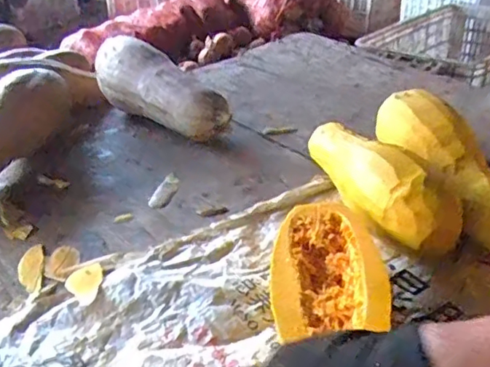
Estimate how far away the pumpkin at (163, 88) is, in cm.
101.9
